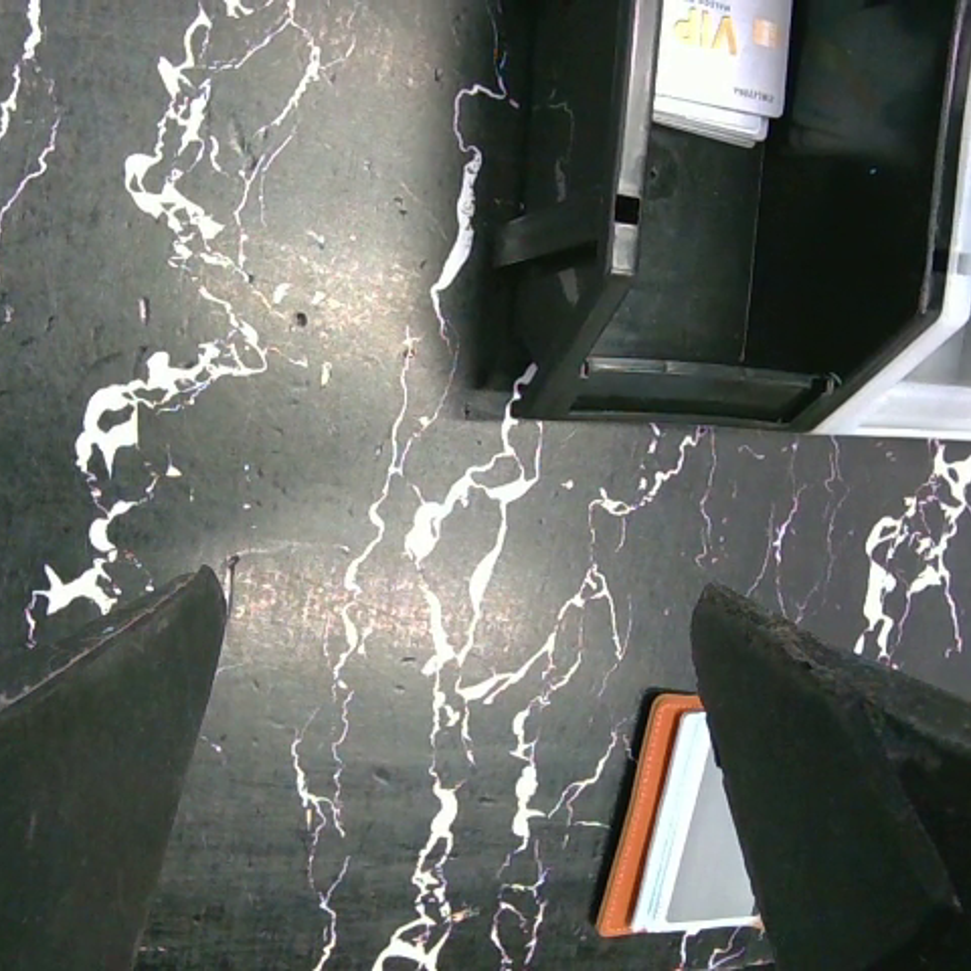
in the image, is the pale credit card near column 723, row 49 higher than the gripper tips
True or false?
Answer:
True.
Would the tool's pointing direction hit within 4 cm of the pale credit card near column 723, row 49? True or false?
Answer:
false
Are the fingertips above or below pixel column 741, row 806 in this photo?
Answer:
The fingertips appear above pixel column 741, row 806 in the photo.
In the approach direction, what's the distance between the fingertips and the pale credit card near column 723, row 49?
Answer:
21.4 cm ahead.
